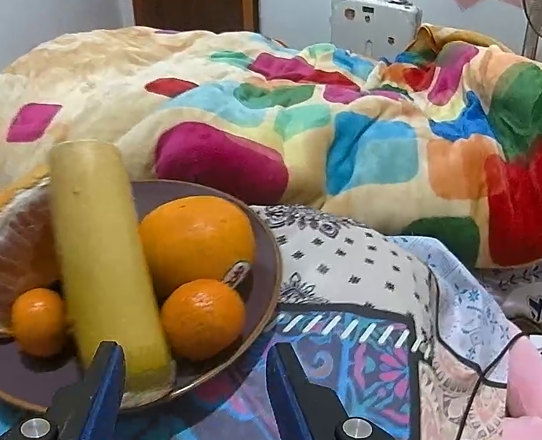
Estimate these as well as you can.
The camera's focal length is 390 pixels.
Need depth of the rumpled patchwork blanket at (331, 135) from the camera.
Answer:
Approx. 484 millimeters
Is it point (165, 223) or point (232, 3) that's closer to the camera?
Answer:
Point (165, 223)
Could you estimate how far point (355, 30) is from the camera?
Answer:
Approx. 1481 millimeters
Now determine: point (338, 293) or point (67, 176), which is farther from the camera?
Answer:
Point (338, 293)
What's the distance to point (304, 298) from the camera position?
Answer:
Approx. 219 millimeters
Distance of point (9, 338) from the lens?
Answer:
Approx. 168 millimeters
